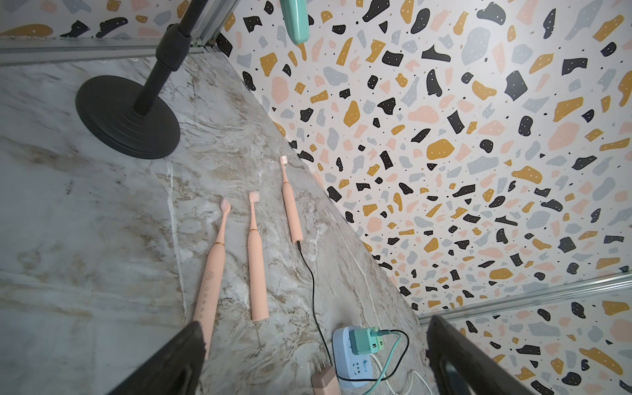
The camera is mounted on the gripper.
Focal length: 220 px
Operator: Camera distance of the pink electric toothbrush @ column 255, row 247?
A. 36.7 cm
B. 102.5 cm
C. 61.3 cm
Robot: A
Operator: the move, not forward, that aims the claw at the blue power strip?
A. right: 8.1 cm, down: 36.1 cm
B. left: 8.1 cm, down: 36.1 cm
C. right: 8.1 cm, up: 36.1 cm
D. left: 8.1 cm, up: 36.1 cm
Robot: A
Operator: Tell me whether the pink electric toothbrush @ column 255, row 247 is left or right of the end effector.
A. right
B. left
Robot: B
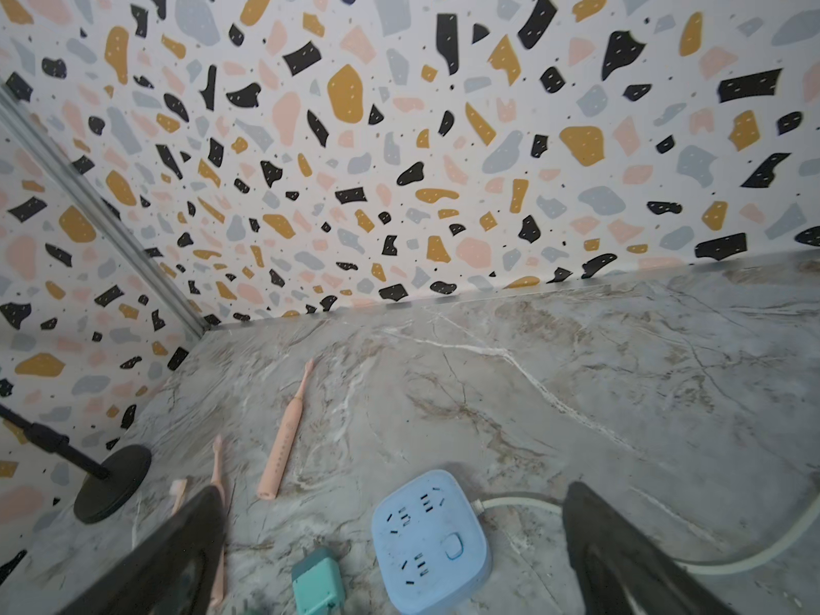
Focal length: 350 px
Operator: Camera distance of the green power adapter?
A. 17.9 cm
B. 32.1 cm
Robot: B
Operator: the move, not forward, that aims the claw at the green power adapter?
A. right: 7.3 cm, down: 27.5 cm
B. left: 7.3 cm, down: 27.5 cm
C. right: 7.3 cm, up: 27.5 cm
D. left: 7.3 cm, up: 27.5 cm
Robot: B
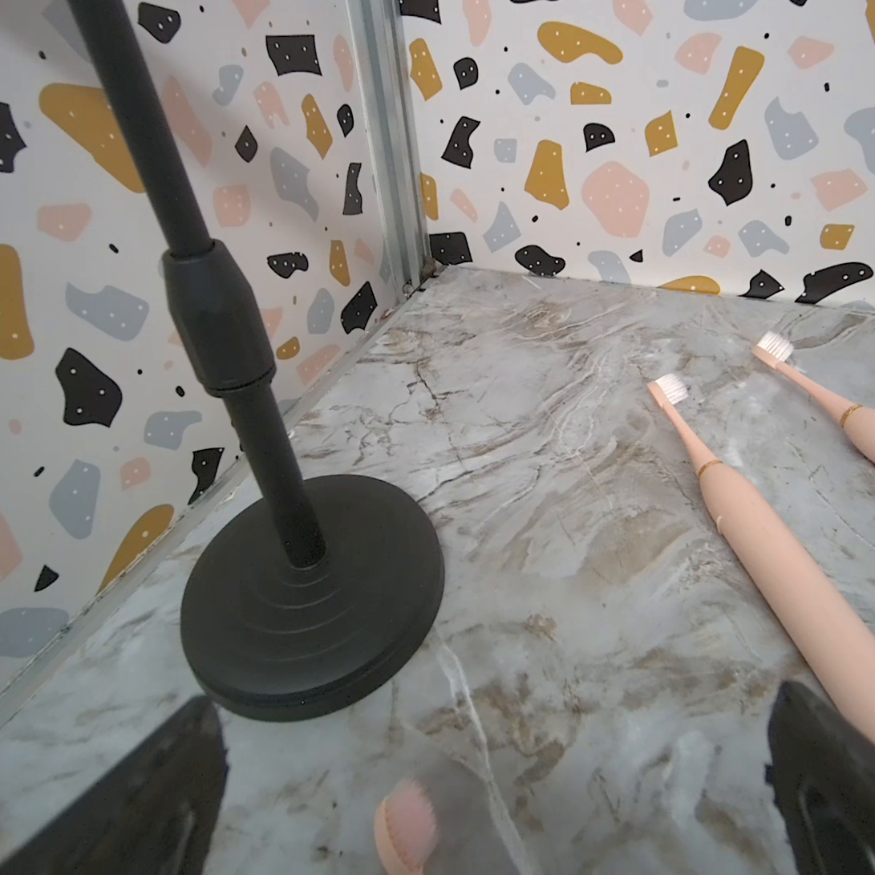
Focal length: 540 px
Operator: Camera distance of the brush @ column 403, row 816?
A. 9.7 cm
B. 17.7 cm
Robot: B
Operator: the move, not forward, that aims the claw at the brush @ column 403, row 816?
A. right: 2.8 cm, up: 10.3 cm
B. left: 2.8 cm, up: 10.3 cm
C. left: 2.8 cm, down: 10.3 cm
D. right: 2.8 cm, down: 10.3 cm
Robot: C
